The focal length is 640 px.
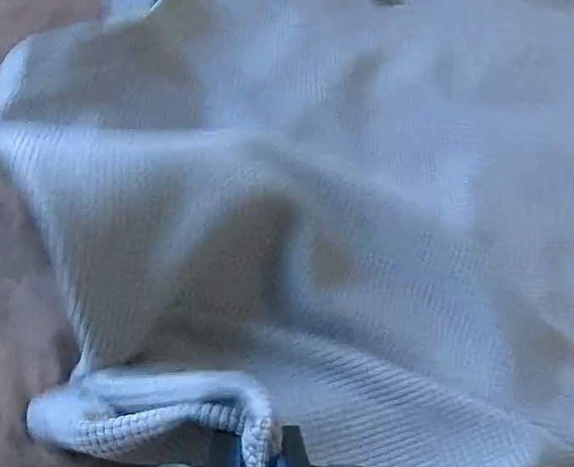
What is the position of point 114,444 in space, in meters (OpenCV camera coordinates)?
(-0.045, 0.055, 0.157)

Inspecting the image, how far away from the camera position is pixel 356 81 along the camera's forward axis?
317 millimetres

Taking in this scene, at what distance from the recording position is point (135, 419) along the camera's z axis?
0.513 feet

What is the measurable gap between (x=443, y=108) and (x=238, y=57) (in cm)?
10.8

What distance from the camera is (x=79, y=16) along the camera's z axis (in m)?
0.325

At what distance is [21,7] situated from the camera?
1.050 ft

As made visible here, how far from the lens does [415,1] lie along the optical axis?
381 mm

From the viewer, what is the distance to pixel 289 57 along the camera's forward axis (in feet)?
1.036

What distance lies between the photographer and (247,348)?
191 mm

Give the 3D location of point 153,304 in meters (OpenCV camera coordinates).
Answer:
(-0.039, 0.021, 0.186)

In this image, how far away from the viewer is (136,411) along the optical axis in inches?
6.25

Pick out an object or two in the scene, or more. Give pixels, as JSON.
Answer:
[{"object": "light grey ribbed sweater", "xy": [415, 175]}]

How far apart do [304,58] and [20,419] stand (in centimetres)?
21.9
